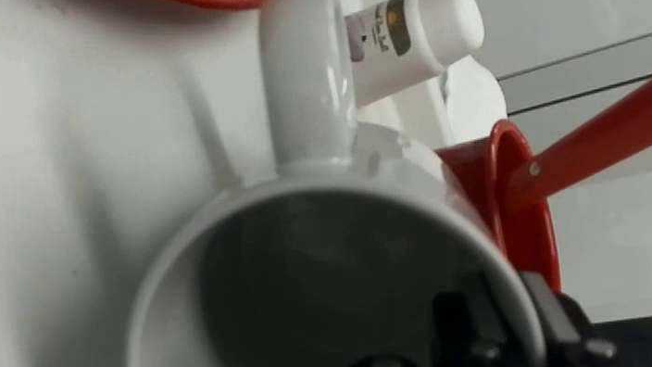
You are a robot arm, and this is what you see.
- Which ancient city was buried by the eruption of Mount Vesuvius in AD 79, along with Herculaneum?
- Pompeii
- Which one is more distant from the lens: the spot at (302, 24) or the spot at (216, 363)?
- The spot at (216, 363)
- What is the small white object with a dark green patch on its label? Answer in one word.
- Bottle
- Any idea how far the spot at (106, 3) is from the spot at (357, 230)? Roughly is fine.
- 0.09m
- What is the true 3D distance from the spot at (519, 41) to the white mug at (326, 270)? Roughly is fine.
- 3.11m
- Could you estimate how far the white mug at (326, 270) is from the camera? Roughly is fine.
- 0.20m
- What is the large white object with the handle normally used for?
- It is normally used for drinking hot drinks such as tea or coffee.
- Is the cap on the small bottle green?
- No, the cap is white.
